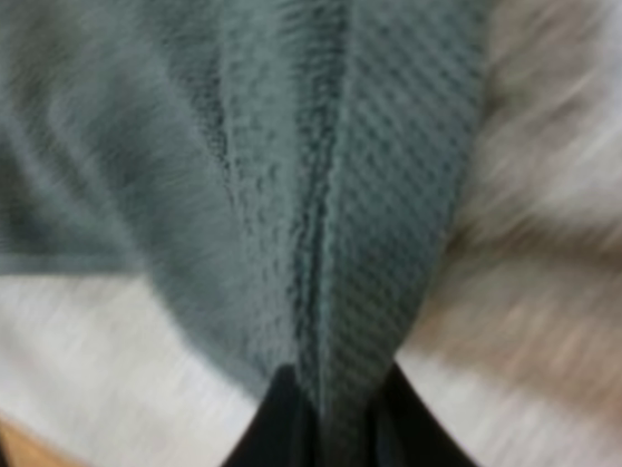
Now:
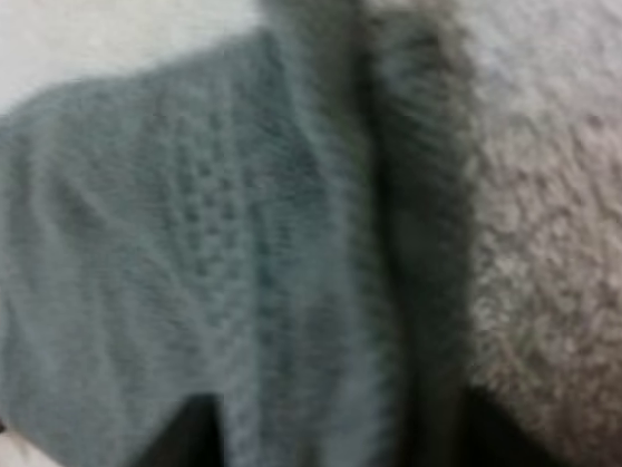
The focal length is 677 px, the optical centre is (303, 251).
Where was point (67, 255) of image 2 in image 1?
out of view
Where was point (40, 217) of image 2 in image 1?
out of view
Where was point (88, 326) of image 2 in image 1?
out of view
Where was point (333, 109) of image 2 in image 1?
out of view
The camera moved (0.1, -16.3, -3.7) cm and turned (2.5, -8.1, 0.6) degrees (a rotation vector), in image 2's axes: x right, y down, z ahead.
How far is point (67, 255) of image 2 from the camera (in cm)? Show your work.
Same point in image 1: out of view, so can't triangulate
Depth ≈ 22.4 cm
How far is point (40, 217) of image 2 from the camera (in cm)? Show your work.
Same point in image 1: out of view, so can't triangulate
Depth ≈ 23.3 cm
